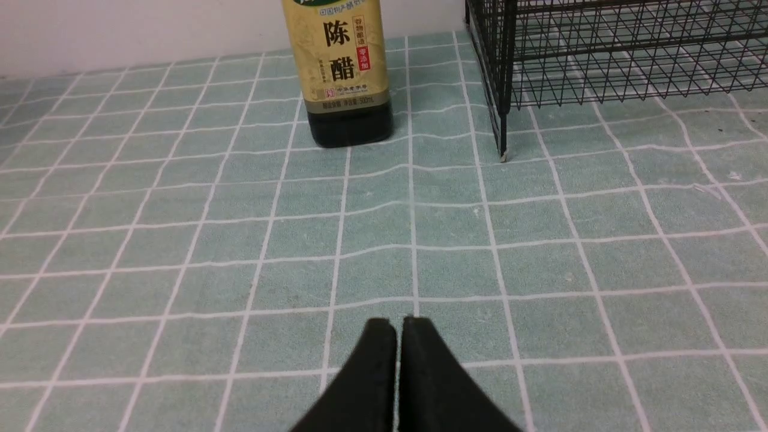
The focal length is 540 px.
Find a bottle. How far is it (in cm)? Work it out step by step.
Location: (334, 26)
Edges: (299, 74), (385, 64)
Size in the image = sqrt((385 - 299)^2 + (74 - 64)^2) = 87 px
Physical size: about 5.8 cm
Depth = focal length * physical size / size in the image = 540 * 5.8 / 87 = 36.0 cm
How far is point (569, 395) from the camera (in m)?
0.239
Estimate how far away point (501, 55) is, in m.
0.347
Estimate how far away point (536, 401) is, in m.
0.237
